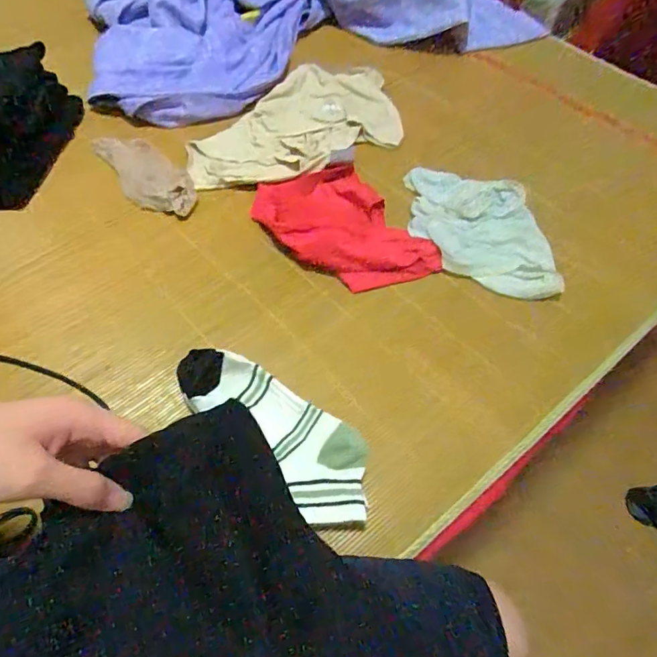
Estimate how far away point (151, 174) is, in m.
0.634
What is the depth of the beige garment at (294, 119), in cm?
67.9
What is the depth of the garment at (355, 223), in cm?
57.8
